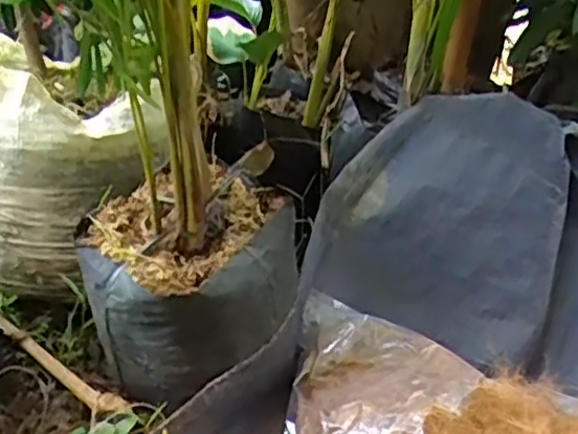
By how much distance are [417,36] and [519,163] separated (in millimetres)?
201

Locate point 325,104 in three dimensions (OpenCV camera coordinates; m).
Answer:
(0.052, -0.162, 1.015)

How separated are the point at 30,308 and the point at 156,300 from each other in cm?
26.0

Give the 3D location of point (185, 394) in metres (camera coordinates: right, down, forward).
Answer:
(-0.093, 0.160, 0.637)

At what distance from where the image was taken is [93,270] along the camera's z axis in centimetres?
61.9

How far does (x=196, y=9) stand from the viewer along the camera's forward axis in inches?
32.79

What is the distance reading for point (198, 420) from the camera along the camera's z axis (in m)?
0.640

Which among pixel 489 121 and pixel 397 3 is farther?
pixel 397 3

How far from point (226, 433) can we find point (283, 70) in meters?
0.680

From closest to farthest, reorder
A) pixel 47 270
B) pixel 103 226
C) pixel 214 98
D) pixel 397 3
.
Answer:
pixel 103 226, pixel 47 270, pixel 214 98, pixel 397 3

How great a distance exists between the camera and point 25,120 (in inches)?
26.63

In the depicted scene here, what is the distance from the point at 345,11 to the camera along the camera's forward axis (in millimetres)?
1155

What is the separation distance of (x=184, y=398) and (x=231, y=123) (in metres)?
0.456

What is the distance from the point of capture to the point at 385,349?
67.6cm

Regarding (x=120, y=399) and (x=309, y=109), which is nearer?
(x=120, y=399)

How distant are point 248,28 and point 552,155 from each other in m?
0.433

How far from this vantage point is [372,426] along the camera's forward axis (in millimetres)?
573

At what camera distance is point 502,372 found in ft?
2.150

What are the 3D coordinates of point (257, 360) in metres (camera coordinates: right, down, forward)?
(-0.029, 0.132, 0.654)

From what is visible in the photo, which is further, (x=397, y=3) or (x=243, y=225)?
(x=397, y=3)

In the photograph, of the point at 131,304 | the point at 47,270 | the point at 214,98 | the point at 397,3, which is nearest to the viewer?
the point at 131,304

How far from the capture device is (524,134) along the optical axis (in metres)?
0.751

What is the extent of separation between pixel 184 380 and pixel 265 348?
0.254ft
